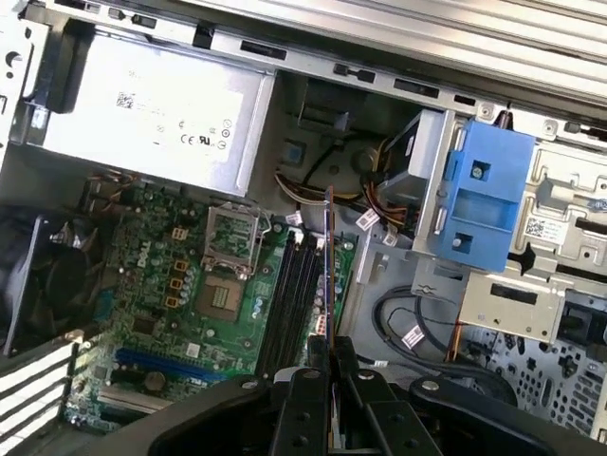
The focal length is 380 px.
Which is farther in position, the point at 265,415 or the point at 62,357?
the point at 62,357

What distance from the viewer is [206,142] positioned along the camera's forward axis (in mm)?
228

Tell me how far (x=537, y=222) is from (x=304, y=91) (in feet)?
0.55

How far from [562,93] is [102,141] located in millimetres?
272

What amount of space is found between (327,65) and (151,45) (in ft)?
0.36

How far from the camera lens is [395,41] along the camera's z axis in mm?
211

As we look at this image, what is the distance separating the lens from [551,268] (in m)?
0.22

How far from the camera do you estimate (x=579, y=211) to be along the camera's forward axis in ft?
0.74

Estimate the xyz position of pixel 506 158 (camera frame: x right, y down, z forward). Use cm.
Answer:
(11.7, -4.3, 21.5)

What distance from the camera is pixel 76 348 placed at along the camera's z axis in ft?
1.22

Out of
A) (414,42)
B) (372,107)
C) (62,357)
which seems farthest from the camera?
(62,357)

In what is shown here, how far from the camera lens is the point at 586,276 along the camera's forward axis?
22.4 centimetres

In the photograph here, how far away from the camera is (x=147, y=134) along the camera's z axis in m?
0.23

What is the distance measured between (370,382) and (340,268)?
25.7 cm

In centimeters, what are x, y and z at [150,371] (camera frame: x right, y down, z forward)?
(-15.3, 13.9, 36.9)

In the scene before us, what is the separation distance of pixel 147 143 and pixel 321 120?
0.352ft

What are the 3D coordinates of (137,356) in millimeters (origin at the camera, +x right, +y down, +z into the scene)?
(-164, 122, 366)

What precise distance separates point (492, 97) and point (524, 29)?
0.04m

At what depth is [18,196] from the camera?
0.24 m

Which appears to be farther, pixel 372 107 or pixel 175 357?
pixel 175 357

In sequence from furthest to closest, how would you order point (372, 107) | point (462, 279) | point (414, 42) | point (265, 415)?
point (462, 279), point (372, 107), point (414, 42), point (265, 415)

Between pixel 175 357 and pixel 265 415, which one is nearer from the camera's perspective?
pixel 265 415

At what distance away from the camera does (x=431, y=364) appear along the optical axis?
35.9cm
